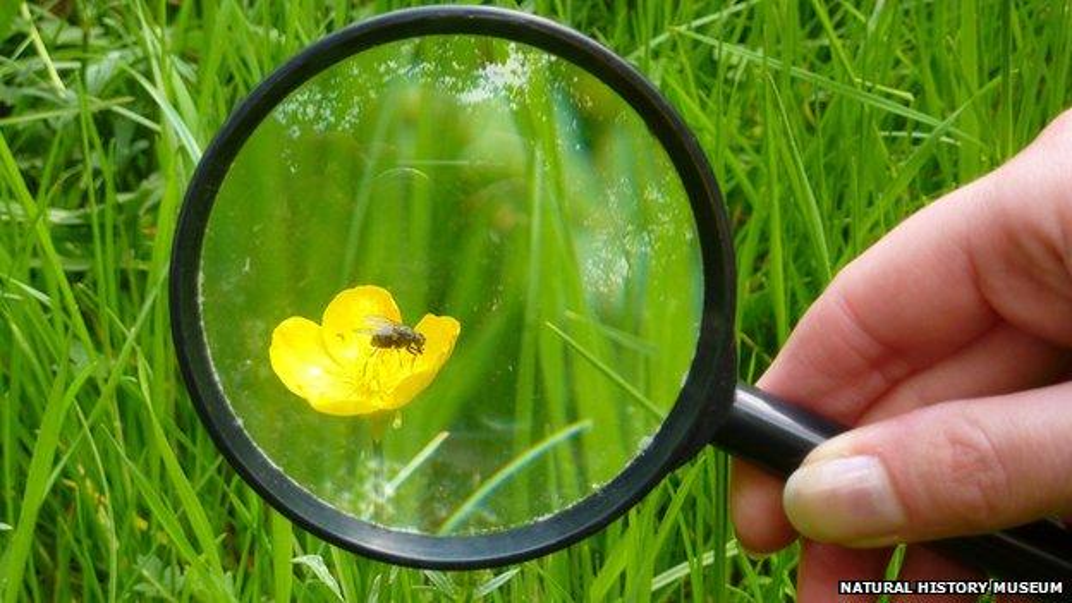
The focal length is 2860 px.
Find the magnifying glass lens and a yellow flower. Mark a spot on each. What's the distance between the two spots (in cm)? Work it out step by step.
Magnifying glass lens: pixel (464, 282), depth ≈ 37.8 cm
Yellow flower: pixel (354, 354), depth ≈ 37.2 cm
Offset in the image plane ≈ 1.7 cm
Depth offset = 37.8 − 37.2 = 0.6 cm
Total distance = √(offset in the image plane² + depth offset²) = √(1.7² + 0.6²) = 1.8 cm
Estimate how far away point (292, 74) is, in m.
0.35
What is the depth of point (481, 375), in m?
0.38
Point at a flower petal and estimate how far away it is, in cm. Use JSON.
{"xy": [306, 363], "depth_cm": 37.3}
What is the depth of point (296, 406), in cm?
37.1
